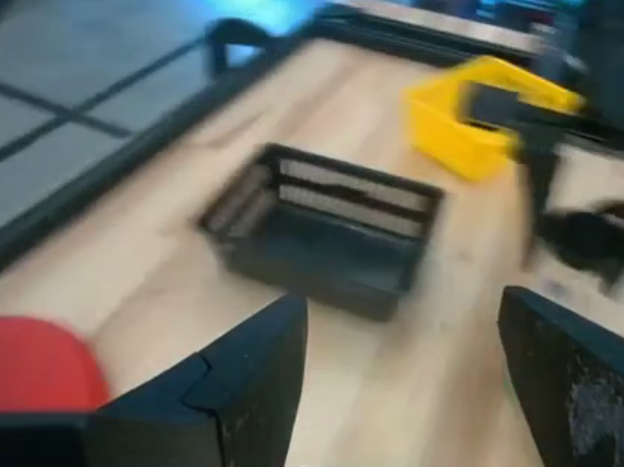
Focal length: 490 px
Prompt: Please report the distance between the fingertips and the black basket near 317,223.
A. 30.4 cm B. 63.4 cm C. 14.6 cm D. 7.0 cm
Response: A

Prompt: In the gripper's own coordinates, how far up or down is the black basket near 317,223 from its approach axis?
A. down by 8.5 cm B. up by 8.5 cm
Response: A

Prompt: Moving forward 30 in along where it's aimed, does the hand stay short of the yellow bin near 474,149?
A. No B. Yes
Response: A

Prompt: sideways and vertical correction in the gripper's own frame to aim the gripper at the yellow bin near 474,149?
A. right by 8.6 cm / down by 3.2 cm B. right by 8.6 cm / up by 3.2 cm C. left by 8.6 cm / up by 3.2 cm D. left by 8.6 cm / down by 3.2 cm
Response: A

